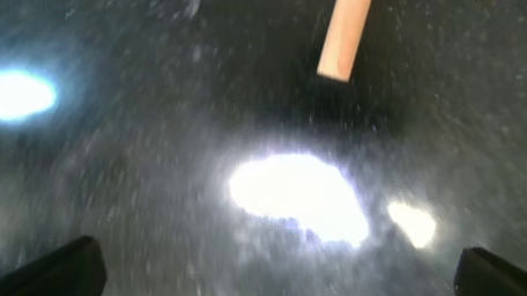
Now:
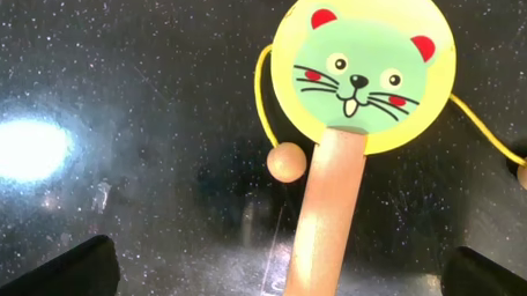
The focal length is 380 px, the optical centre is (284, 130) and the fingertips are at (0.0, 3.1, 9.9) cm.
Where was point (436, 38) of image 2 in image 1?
out of view
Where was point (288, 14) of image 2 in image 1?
out of view
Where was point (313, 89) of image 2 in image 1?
out of view
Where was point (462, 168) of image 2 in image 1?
out of view
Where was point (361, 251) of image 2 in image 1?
[371, 45]
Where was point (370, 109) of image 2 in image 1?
out of view
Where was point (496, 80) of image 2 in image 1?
out of view
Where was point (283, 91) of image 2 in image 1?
out of view
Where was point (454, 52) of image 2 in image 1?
out of view
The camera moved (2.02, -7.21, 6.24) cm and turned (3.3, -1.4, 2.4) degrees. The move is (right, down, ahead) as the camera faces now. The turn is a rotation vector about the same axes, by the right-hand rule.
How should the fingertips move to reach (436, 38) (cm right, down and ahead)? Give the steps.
Match in image 1: out of view, so can't triangulate
Depth ~ 10.0 cm
Right of the camera = (x - centre x) * depth / focal length = (436 - 284) * 10.0 / 380 = 4.0 cm
Down from the camera = (y - centre y) * depth / focal length = (38 - 130) * 10.0 / 380 = -2.4 cm
Offset = (right, down, depth) - fingertips = (4.0, -2.4, 10.0) - (0.0, 3.1, 9.9) = (4.0, -5.5, 0.1) cm
Between the fingers? no
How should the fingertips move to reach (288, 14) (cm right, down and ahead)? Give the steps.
Match in image 1: out of view, so can't triangulate
Depth ~ 10.7 cm
Right of the camera = (x - centre x) * depth / focal length = (288 - 284) * 10.7 / 380 = 0.1 cm
Down from the camera = (y - centre y) * depth / focal length = (14 - 130) * 10.7 / 380 = -3.3 cm
Offset = (right, down, depth) - fingertips = (0.1, -3.3, 10.7) - (0.0, 3.1, 9.9) = (0.1, -6.4, 0.8) cm
Between the fingers? no
